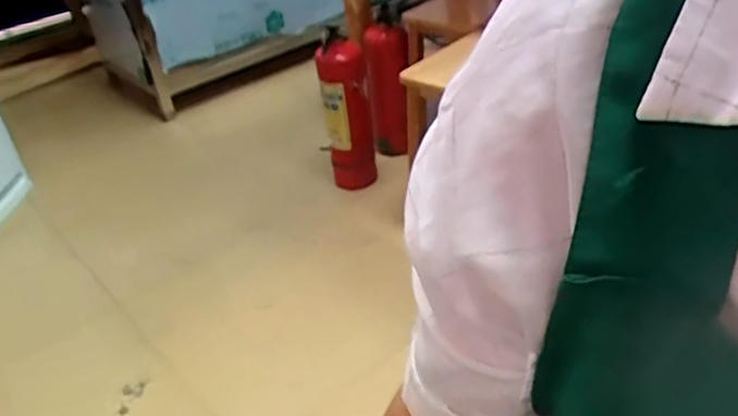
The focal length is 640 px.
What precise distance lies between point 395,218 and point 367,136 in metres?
0.287

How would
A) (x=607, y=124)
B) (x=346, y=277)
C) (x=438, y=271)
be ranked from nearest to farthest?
(x=607, y=124) < (x=438, y=271) < (x=346, y=277)

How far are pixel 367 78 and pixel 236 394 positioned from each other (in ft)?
3.223

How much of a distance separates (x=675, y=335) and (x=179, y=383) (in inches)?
55.62

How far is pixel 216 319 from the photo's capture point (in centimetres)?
152.9

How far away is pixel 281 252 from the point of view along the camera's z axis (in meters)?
1.705

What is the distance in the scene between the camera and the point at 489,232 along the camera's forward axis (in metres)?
0.213

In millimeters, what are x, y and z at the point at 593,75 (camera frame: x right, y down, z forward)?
(67, -40, 193)

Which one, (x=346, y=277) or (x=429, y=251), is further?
(x=346, y=277)

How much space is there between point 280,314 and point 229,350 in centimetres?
16.9

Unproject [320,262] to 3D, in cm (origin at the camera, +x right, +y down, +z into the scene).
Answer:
(-13.1, 14.8, 173.6)

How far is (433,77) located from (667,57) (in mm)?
1385

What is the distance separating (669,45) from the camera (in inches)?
7.12

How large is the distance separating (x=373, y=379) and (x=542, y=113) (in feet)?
4.026

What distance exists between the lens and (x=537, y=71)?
19.8 centimetres

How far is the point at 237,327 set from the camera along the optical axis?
5.046 feet

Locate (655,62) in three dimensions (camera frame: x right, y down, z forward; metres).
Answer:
(0.082, -0.041, 0.183)

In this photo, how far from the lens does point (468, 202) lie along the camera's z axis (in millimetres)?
219

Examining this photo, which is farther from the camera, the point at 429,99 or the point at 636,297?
the point at 429,99

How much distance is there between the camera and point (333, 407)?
51.91 inches

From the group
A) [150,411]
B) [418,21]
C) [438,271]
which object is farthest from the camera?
[418,21]

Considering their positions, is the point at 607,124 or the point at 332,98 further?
the point at 332,98

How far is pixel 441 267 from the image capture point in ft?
0.782
